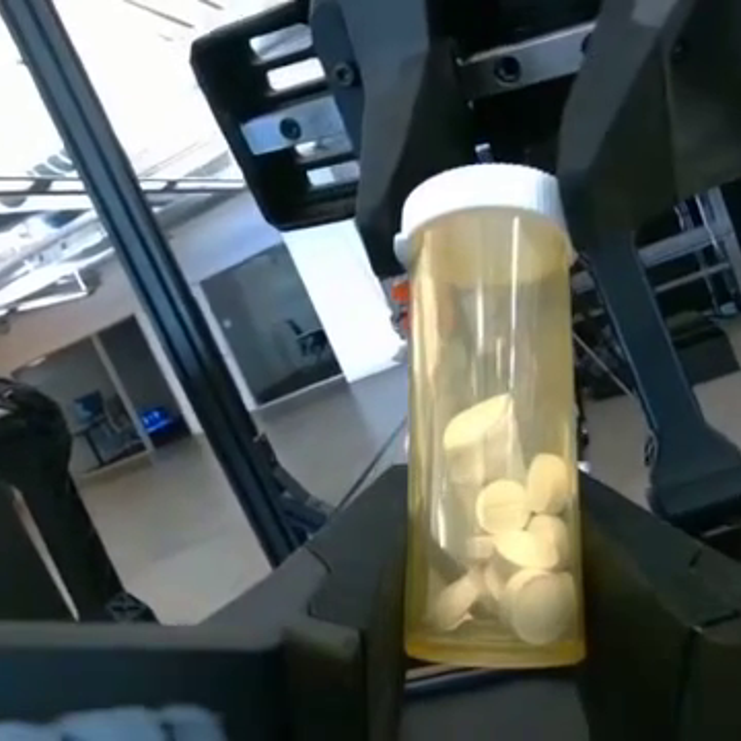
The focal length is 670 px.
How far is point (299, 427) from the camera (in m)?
4.871
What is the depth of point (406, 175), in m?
0.122
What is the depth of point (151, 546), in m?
4.452
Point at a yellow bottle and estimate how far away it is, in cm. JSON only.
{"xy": [495, 453], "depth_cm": 8.9}
